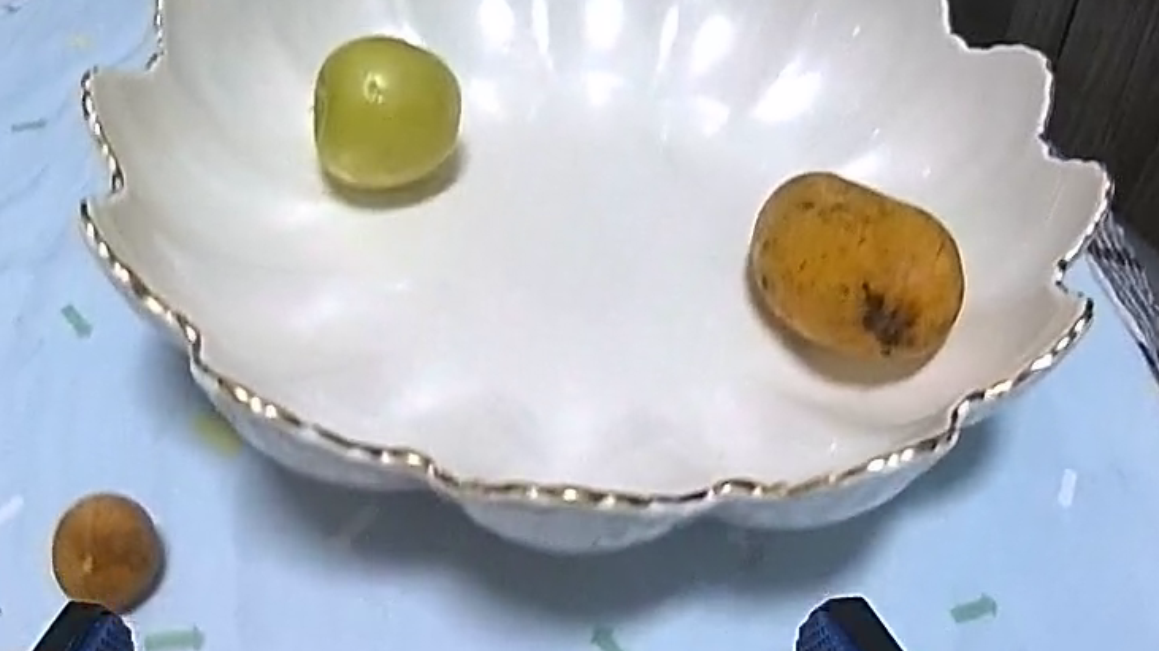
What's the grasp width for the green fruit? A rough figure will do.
around 4 cm
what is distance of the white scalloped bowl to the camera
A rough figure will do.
around 27 cm
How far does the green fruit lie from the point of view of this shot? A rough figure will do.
around 28 cm
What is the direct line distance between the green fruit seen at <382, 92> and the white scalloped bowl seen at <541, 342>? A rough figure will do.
around 9 cm
